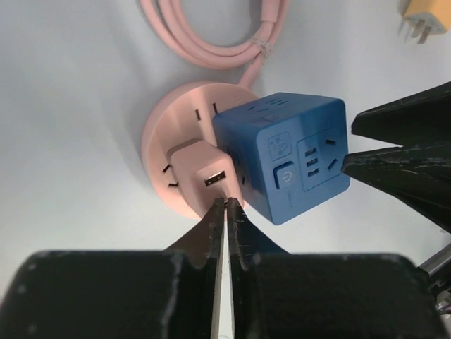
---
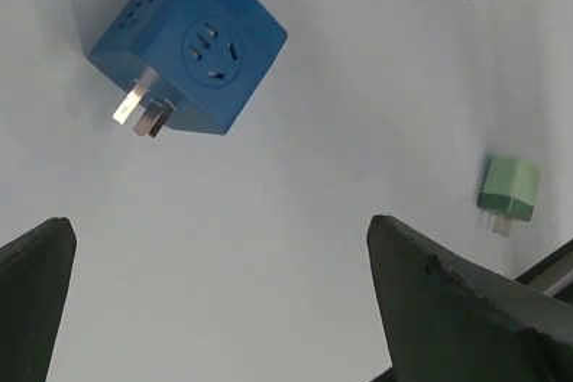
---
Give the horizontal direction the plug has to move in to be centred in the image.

right

